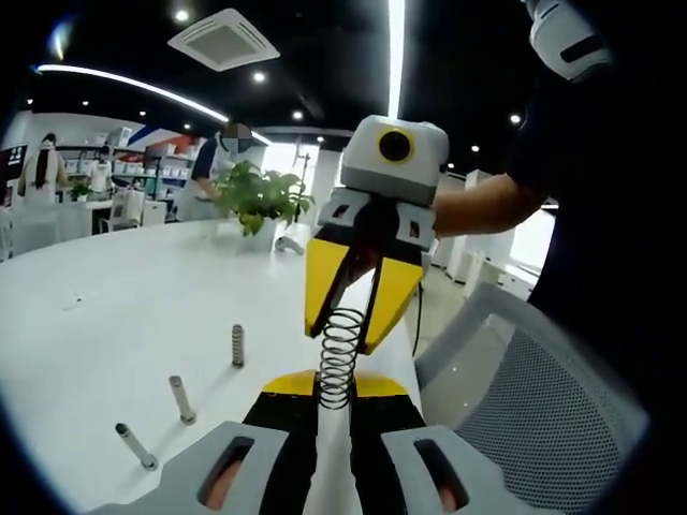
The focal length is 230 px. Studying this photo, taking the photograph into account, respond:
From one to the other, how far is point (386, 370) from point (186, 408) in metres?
0.256

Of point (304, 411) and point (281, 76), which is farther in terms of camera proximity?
point (281, 76)

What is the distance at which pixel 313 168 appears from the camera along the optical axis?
475.8cm

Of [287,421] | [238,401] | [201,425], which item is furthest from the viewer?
[238,401]

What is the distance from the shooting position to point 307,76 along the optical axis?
2502 mm

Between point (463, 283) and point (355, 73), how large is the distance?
4612 mm

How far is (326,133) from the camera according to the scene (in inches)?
171.32

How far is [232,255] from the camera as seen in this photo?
0.671 m

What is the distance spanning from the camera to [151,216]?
217.7cm

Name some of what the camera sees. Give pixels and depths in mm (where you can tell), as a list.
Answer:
- potted plant (261, 195): 752 mm
- spring (336, 358)

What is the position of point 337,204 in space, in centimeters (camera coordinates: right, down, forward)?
(0.0, -4.2, 15.3)

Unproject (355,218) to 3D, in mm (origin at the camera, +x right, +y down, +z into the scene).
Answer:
(11, -30, 143)

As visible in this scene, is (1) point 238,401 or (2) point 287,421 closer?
(2) point 287,421

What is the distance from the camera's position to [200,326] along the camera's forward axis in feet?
0.957

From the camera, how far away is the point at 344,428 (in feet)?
0.604

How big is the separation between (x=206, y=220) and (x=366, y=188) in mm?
1427

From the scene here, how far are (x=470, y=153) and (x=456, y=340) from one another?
16.123 ft

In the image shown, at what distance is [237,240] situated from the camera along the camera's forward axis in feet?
2.927
